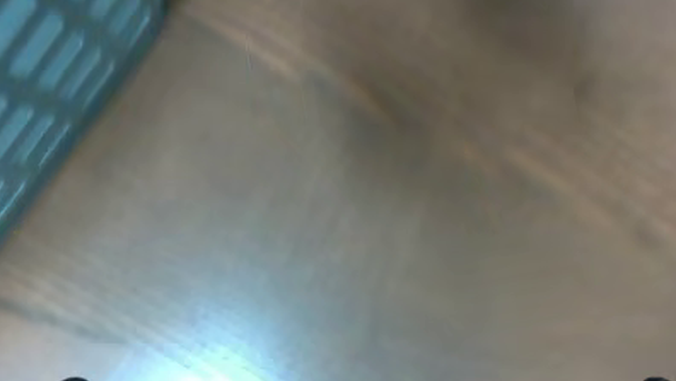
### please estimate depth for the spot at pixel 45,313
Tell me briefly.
Somewhere near 0.320 m.

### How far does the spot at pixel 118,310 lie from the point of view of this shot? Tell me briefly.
Around 0.321 m.

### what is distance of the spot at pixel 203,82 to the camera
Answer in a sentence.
Its depth is about 0.335 m.

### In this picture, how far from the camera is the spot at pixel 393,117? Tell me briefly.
Somewhere near 0.335 m.

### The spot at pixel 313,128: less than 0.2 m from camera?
no

